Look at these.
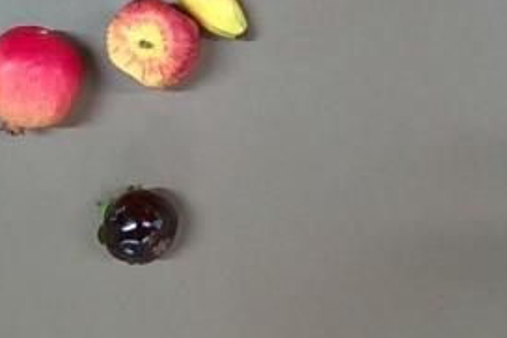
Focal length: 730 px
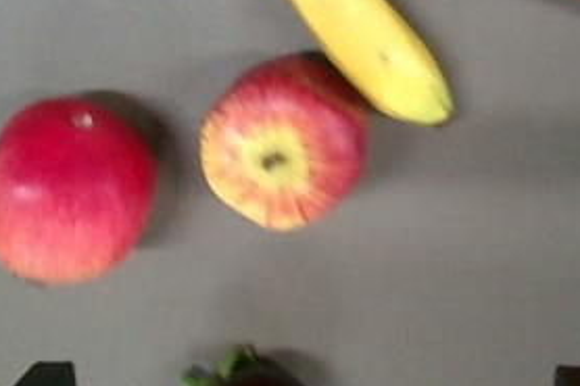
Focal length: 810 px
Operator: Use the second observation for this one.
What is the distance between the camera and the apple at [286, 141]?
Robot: about 321 mm
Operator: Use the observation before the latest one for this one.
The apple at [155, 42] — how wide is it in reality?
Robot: about 68 mm
